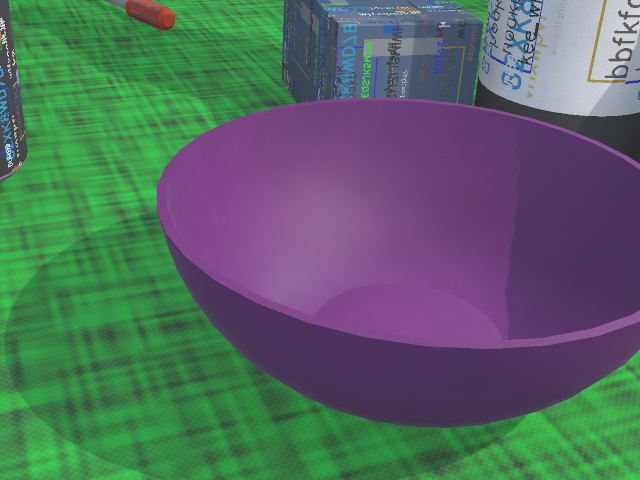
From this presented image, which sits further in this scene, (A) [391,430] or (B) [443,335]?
(B) [443,335]

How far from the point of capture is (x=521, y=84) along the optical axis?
401mm

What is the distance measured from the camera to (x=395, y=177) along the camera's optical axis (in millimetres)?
347

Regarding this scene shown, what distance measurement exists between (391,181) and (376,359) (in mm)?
151

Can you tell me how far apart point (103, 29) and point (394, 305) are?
0.391m

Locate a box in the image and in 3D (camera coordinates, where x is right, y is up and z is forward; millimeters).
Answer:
(380,50), at (29, 92, 416)

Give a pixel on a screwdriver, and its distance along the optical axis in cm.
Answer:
[147,12], 61.7 cm

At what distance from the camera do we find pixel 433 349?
201 millimetres

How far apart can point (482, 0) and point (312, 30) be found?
13.33 inches

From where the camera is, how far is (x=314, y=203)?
338mm

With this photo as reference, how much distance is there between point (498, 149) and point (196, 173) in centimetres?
12.1

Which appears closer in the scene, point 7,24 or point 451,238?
point 451,238

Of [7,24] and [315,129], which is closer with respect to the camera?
[315,129]

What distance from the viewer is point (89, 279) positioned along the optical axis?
32.9 cm

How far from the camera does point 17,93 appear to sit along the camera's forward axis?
393mm

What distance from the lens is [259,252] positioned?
31.6 cm

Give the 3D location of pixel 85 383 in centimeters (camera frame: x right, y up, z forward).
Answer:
(-7.5, -4.6, 27.5)

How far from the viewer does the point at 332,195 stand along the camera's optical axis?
1.121ft

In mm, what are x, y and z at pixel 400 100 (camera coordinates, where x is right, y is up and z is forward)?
(32, 55, 343)
